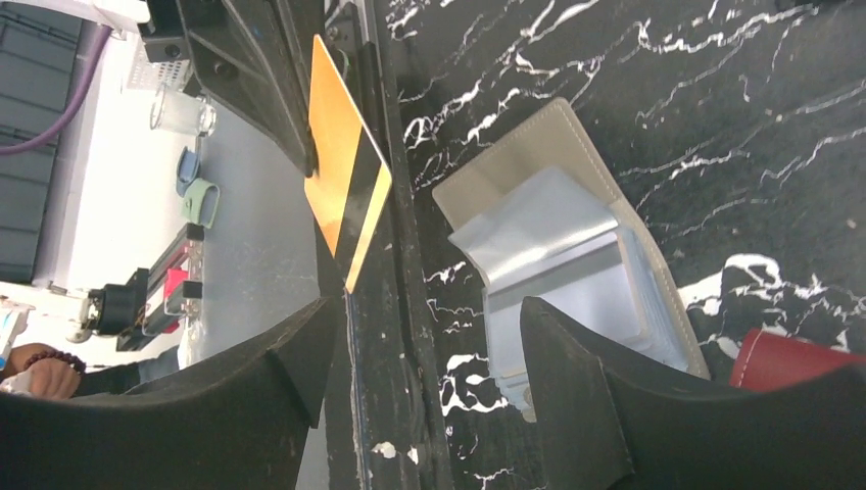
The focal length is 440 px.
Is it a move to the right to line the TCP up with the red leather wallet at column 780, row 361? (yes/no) yes
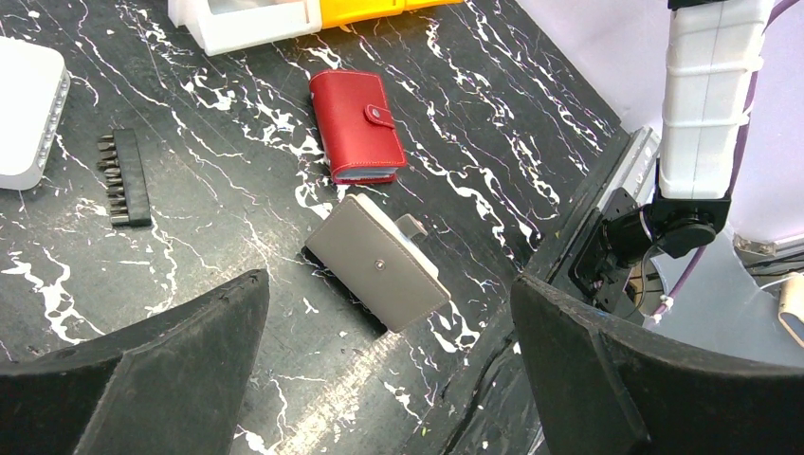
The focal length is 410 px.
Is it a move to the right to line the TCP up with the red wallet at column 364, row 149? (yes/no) no
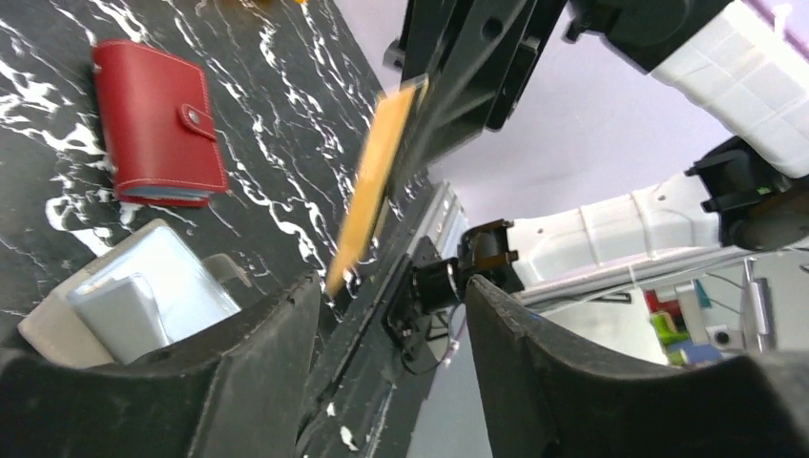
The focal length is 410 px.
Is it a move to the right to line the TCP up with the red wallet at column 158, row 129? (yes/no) no
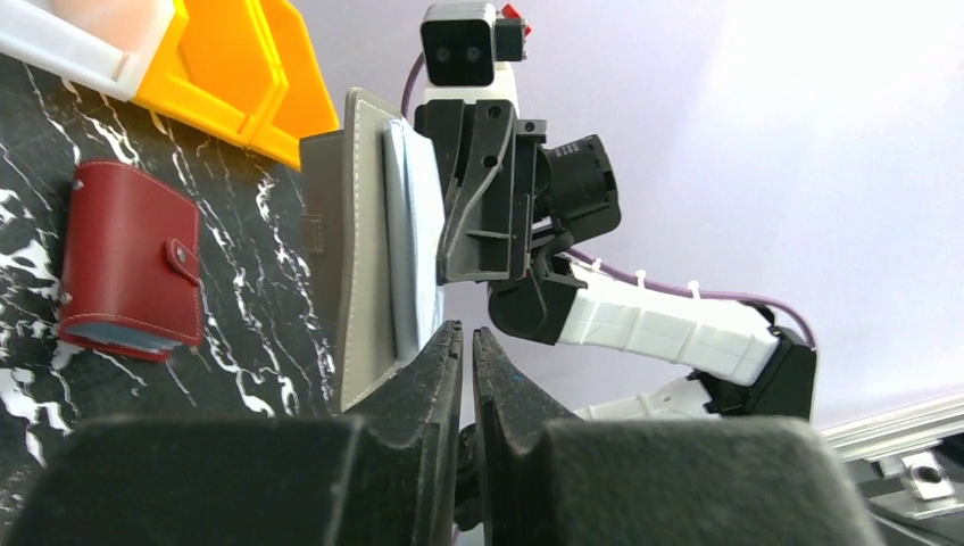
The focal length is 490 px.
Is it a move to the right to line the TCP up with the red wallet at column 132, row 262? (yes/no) no
